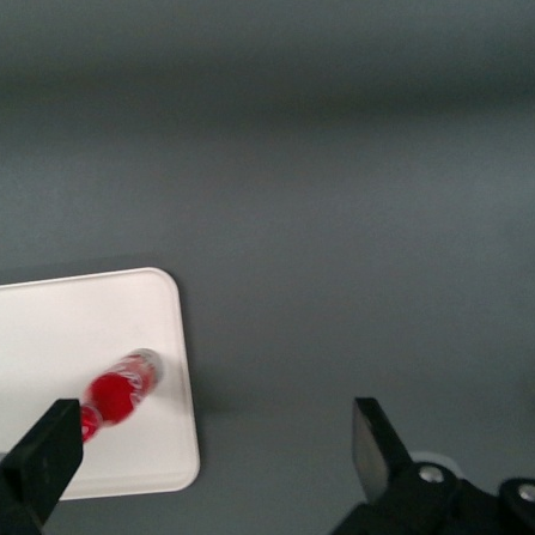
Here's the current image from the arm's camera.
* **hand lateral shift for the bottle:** 10.2 cm left
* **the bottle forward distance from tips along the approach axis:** 25.4 cm
